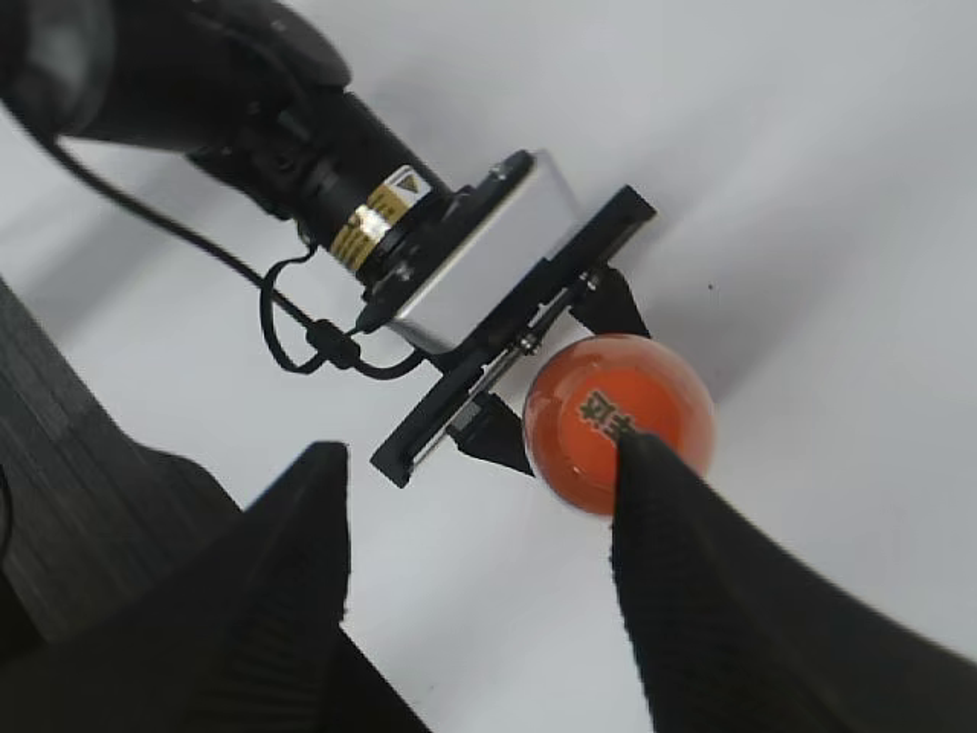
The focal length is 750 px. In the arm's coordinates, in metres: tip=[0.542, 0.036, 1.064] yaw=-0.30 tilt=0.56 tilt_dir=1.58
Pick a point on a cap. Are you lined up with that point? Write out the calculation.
Cap: pixel (614, 414)
Spot straight below the gripper: (539, 462)
Gap right in the image ≈ 0.021 m
Gap up in the image ≈ 0.013 m
Image right, in the arm's axes = (cos(yaw), sin(yaw)) = (cos(-0.30), sin(-0.30)) = (0.955, -0.296)
Image up, in the arm's axes = (-sin(yaw), cos(yaw)) = (0.296, 0.955)
Move = gap right × image right + gap up × image up = 0.021 × (0.955, -0.296) + 0.013 × (0.296, 0.955) = (0.024, 0.006) m
New position = tip + move = (0.542, 0.036) + (0.024, 0.006) = (0.566, 0.042) m
Length of the move = √(0.024² + 0.006²) = 0.025 m
Lined up (within 0.02 m)? 0.025 ≥ 0.02, so no
